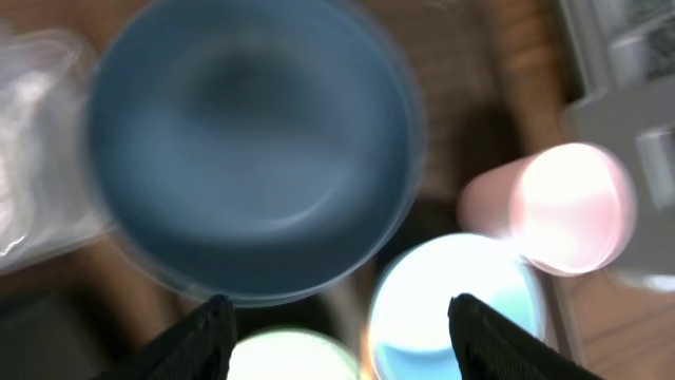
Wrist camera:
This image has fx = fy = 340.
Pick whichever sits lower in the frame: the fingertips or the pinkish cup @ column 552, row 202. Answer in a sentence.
The fingertips are lower in the frame.
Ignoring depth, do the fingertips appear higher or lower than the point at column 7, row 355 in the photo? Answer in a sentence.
In the photo, the fingertips appear higher than the point at column 7, row 355.
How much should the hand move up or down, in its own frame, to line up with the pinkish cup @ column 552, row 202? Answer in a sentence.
In gripper coordinates, the vertical correction needed to align with the pinkish cup @ column 552, row 202 is 0.035 m down.
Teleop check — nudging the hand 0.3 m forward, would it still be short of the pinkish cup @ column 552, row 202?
no
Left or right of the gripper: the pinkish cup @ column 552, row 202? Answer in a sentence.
The side of the gripper that the pinkish cup @ column 552, row 202 is on is the right.
